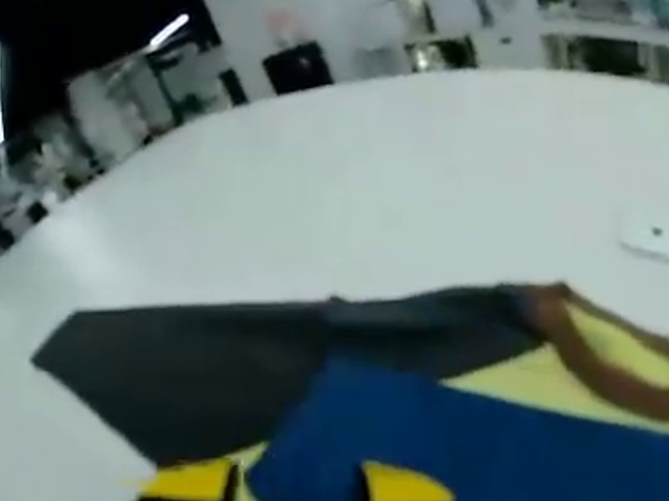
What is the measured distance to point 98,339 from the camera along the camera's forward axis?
11.96 inches

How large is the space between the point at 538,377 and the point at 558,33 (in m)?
2.214

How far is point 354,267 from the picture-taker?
283mm

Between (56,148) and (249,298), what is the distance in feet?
18.552

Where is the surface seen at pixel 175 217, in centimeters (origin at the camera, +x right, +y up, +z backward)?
(-22.8, 5.2, -51.2)

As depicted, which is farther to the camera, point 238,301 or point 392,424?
point 238,301

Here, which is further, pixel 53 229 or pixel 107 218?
pixel 53 229

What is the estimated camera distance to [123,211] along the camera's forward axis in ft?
2.192

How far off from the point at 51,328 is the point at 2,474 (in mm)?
215

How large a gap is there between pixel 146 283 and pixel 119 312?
0.150 feet

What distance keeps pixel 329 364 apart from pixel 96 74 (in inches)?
238.34

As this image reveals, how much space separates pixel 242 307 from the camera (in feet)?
0.914

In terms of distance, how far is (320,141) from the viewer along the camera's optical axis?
0.595m

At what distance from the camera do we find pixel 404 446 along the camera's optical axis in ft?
0.488

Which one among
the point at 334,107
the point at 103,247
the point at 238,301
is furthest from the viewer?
the point at 334,107

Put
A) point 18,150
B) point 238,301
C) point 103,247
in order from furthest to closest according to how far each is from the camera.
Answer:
point 18,150 > point 103,247 > point 238,301

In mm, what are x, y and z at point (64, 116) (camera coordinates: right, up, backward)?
(-3780, 2077, -4175)

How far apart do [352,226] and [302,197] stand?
0.111 m

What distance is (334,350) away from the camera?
0.213 meters

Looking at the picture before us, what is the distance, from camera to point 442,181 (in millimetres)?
360

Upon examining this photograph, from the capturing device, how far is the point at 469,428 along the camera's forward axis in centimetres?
14.7

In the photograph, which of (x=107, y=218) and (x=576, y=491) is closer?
(x=576, y=491)

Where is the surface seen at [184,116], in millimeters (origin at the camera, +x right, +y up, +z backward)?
(-2197, 2094, -5165)
